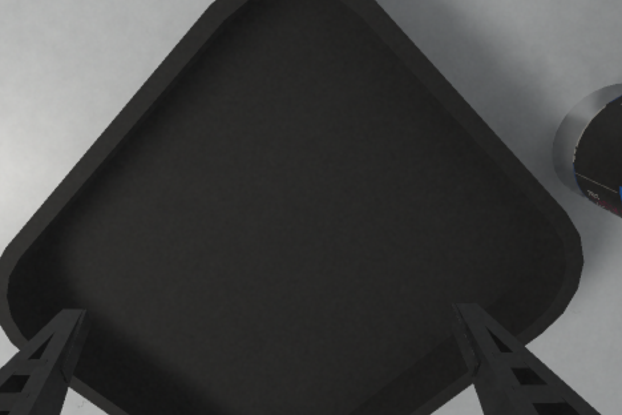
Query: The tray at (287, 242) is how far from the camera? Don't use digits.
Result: Two hundred eleven millimetres
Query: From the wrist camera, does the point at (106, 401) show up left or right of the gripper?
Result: Left
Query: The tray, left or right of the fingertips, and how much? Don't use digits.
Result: Right by ten millimetres
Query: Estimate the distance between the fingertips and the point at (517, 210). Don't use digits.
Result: One hundred fifty millimetres
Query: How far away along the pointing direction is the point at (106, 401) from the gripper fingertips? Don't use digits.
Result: Fifty-two millimetres
